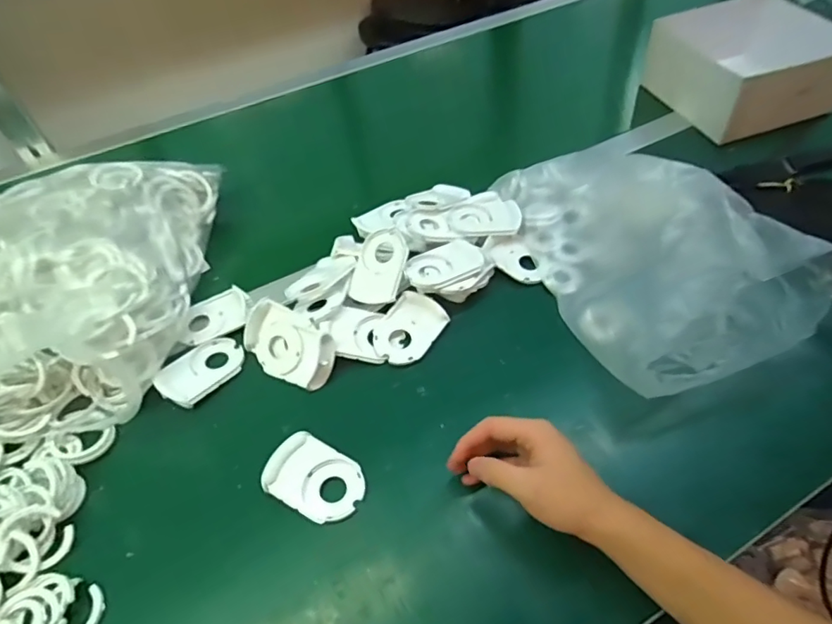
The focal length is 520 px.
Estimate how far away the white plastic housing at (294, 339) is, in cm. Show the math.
Endpoints: (245, 326), (333, 365)
Physical span ≈ 9.8 cm
Span in the image = sqrt((333 - 245)^2 + (365 - 326)^2) = 96 px
Depth = focal length * physical span / span in the image = 520 * 9.8 / 96 = 53.1 cm
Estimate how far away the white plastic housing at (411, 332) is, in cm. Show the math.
Endpoints: (434, 300), (383, 357)
Physical span ≈ 7.9 cm
Span in the image = sqrt((434 - 383)^2 + (357 - 300)^2) = 76 px
Depth = focal length * physical span / span in the image = 520 * 7.9 / 76 = 54.1 cm
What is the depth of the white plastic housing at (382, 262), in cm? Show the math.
Endpoints: (395, 228), (370, 305)
Physical span ≈ 8.7 cm
Span in the image = sqrt((395 - 370)^2 + (305 - 228)^2) = 81 px
Depth = focal length * physical span / span in the image = 520 * 8.7 / 81 = 55.9 cm
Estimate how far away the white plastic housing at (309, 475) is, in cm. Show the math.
Endpoints: (270, 457), (355, 511)
Physical span ≈ 8.7 cm
Span in the image = sqrt((355 - 270)^2 + (511 - 457)^2) = 101 px
Depth = focal length * physical span / span in the image = 520 * 8.7 / 101 = 44.8 cm
